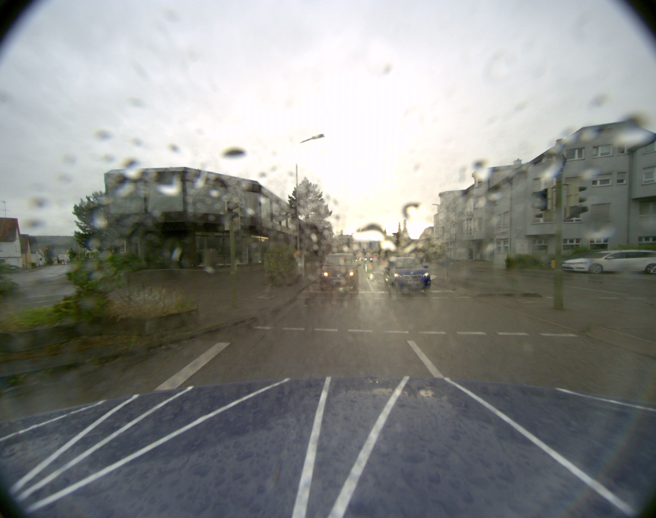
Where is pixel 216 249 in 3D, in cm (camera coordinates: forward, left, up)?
(3596, 1763, 191)

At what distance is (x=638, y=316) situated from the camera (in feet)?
18.1

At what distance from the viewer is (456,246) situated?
118ft

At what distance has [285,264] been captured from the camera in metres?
11.5

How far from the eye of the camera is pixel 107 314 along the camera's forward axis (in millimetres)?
4403

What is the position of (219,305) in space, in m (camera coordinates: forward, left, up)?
(7.52, 3.59, -1.44)

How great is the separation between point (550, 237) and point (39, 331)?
33744 mm

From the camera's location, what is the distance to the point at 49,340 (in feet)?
12.4

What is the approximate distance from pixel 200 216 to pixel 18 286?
29.8 feet

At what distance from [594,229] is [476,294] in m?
25.1

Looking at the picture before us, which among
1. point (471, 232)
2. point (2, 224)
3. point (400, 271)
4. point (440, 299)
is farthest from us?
point (2, 224)

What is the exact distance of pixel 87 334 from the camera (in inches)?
164

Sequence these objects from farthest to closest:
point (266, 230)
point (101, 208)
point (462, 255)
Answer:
1. point (462, 255)
2. point (101, 208)
3. point (266, 230)

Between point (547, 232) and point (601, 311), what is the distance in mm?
21887

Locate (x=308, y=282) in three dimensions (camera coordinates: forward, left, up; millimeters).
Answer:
(13582, 1214, -1233)

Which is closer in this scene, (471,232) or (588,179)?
(588,179)

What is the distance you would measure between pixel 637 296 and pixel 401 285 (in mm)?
7866

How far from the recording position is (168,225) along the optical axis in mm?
15752

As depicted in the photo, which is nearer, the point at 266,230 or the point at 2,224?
the point at 266,230

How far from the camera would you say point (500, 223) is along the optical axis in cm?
2768

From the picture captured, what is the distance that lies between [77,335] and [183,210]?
536 inches

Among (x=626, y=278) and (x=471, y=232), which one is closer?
(x=626, y=278)

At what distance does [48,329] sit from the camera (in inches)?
144
